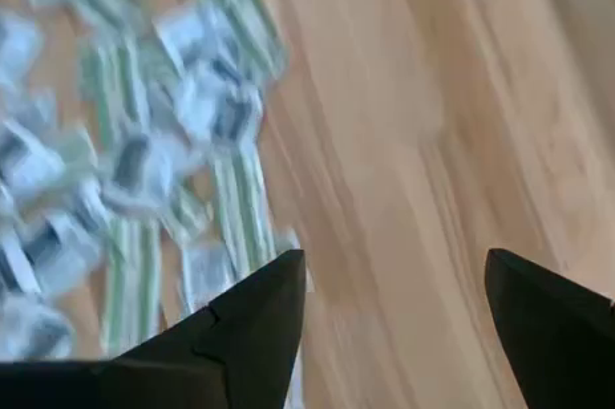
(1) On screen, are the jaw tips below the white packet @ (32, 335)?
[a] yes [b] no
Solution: [b]
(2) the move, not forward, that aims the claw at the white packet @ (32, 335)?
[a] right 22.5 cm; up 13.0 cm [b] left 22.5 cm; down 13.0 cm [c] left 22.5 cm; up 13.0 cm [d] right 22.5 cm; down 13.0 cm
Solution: [b]
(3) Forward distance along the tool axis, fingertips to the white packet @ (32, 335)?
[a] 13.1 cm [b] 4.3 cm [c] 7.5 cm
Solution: [a]
